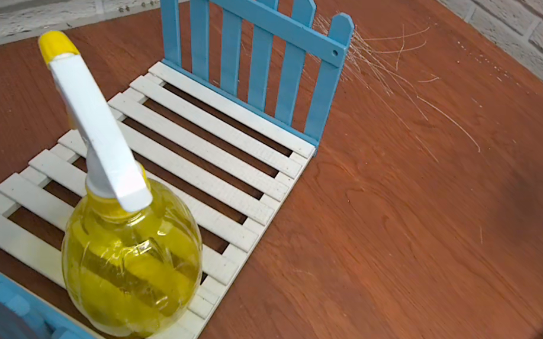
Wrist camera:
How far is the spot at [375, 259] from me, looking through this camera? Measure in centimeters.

40.5cm

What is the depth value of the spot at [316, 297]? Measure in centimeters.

37.6cm

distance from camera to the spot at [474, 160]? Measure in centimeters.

50.1cm

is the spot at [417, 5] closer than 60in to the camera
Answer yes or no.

Yes

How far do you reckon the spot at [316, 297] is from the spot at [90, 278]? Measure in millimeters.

195mm

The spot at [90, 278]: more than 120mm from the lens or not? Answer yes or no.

Yes

